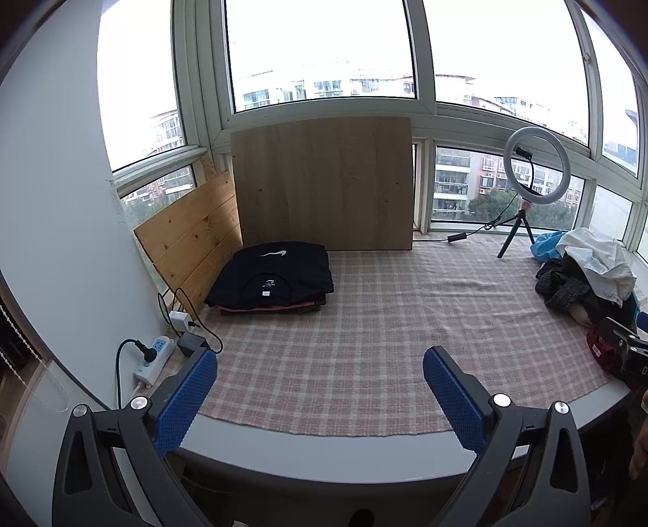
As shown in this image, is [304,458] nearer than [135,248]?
Yes

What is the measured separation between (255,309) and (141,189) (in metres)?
0.409

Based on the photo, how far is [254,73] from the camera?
0.563m

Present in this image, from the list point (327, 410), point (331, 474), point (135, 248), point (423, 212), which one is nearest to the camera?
point (331, 474)

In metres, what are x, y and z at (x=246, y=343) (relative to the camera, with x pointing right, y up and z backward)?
(-0.152, -0.141, -0.478)

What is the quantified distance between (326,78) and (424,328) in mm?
709

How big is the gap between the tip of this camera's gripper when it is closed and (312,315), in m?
0.399

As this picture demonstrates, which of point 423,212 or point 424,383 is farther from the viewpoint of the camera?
point 423,212

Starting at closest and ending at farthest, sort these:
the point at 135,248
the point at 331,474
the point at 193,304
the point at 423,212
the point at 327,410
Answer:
1. the point at 331,474
2. the point at 327,410
3. the point at 135,248
4. the point at 193,304
5. the point at 423,212

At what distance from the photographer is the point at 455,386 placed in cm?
7.7

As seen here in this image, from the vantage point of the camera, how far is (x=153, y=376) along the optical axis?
0.391m

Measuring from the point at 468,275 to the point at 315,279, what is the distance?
403 mm

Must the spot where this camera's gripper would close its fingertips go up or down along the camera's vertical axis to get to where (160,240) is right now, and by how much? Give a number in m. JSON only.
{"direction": "up", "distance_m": 0.108}

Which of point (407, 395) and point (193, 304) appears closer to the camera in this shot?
point (407, 395)

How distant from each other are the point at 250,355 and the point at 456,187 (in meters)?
0.802

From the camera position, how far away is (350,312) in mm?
521

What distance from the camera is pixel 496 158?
0.634 metres

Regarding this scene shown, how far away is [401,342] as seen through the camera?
0.439m

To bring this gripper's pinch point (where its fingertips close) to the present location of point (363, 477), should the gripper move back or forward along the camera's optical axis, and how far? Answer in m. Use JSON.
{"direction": "forward", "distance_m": 0.120}

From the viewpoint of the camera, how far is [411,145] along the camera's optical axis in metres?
0.584

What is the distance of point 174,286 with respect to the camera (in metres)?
0.492

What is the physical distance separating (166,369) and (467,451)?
566 millimetres

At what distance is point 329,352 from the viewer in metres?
0.444

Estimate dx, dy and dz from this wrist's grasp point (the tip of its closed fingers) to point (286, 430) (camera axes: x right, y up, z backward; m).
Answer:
(-0.052, -0.201, -0.191)

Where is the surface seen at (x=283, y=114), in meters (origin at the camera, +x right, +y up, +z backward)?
(-0.109, 0.458, -0.607)

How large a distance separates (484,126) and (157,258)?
0.932 meters

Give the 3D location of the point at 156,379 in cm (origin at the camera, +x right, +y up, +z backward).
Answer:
(-33.7, -21.5, -39.7)
